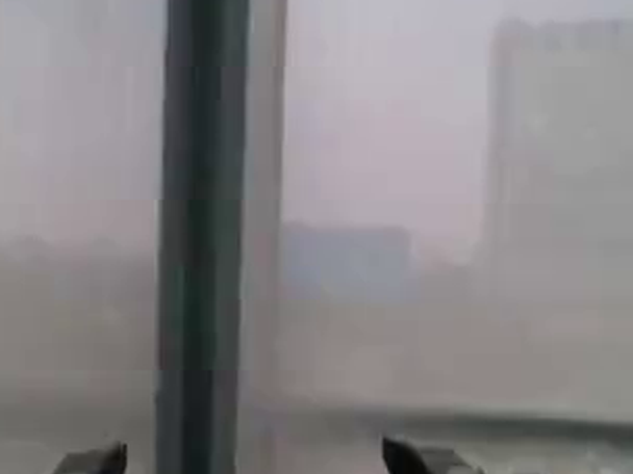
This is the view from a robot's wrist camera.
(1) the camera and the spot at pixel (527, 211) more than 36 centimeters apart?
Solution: yes
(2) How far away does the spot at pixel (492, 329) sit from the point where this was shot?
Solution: about 81.8 centimeters
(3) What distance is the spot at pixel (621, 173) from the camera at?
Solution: about 82.2 centimeters
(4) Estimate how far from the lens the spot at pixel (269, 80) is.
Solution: about 85.2 centimeters
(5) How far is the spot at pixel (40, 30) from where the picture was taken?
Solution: about 85.8 centimeters
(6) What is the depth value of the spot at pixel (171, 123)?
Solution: about 84.0 centimeters
